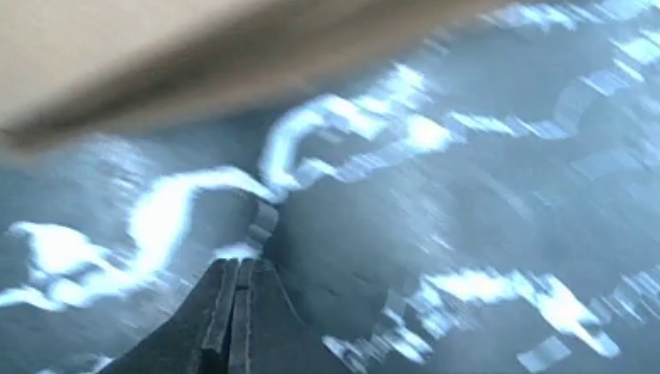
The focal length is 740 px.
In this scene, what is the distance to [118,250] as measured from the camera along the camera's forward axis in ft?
0.603

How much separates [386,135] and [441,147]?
14 millimetres

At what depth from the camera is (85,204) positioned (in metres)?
0.182

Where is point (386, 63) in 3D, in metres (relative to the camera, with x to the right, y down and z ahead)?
(0.014, -0.030, 0.183)

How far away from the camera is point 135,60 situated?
12.0 cm

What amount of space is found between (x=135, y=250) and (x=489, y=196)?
0.295 ft

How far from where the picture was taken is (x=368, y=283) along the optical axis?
188mm

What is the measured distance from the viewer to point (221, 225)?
0.606 ft

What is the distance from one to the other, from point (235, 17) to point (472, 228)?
0.093 metres

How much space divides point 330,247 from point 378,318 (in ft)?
0.072

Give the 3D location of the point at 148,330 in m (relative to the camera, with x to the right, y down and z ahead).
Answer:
(-0.047, 0.037, 0.186)

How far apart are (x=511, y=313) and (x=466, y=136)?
46 millimetres

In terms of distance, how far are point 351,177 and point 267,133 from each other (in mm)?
23

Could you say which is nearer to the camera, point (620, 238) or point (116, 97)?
point (116, 97)

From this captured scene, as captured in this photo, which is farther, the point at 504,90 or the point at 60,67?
the point at 504,90

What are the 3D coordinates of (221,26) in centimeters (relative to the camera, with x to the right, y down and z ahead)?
(-1.8, -2.6, 12.0)

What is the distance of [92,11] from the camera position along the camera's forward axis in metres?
0.119

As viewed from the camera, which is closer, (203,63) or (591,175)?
(203,63)

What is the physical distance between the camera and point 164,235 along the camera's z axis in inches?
7.25

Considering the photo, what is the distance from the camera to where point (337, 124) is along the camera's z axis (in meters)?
0.184

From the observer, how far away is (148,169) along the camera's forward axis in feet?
0.599
